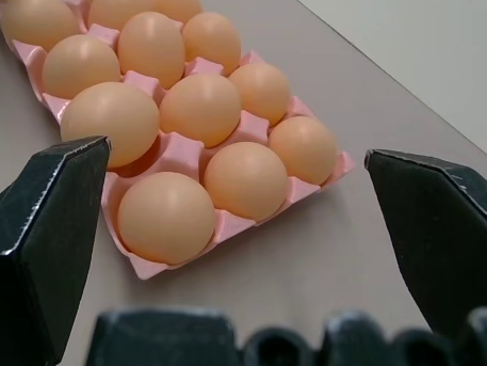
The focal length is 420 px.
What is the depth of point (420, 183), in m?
0.08
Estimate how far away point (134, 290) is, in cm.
18.2
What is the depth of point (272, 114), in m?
0.24
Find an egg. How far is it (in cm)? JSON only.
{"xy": [116, 111], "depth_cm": 18.9}
